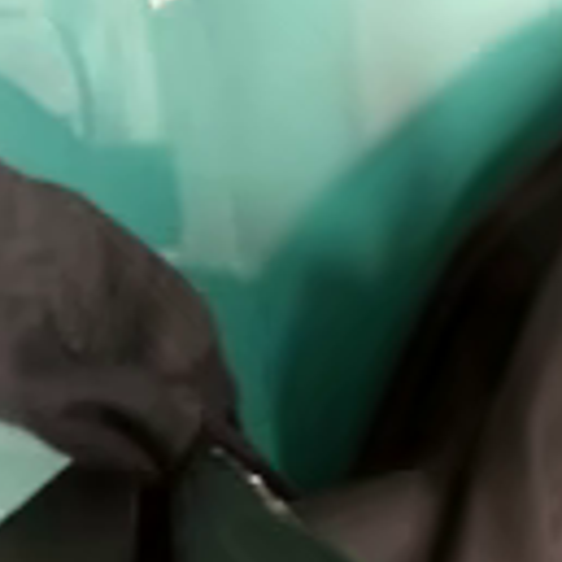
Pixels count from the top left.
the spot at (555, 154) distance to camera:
9.6 in.
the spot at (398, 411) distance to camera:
9.9 in.
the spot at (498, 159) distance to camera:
9.5 in.
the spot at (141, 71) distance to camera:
8.3 in.
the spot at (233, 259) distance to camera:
9.0 in.
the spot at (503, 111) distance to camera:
9.4 in.
